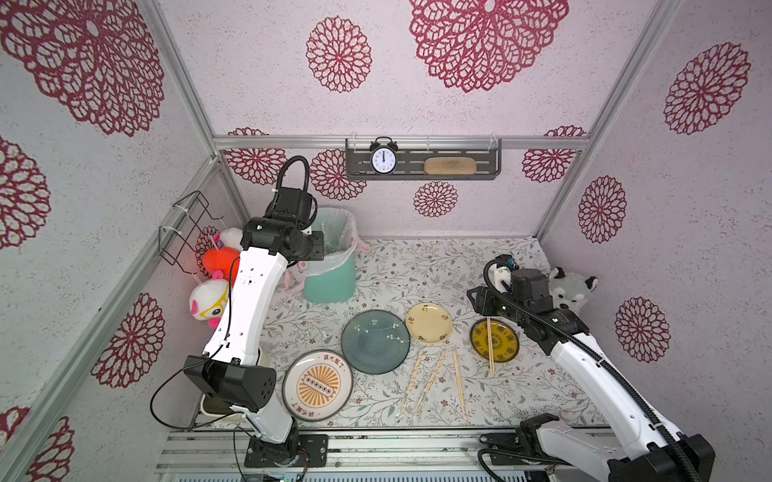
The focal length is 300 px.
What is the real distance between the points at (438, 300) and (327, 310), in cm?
38.6
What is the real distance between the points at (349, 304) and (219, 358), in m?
0.62
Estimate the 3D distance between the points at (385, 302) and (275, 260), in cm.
61.0
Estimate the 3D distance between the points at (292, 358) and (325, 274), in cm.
29.1
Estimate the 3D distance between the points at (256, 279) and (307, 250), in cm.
18.7
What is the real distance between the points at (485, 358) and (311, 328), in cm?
55.5
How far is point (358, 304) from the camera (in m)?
1.04
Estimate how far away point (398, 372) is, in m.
0.89
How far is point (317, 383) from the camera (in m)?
0.86
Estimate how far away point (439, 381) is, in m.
0.87
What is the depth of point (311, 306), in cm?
103.6
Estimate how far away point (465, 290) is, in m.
1.08
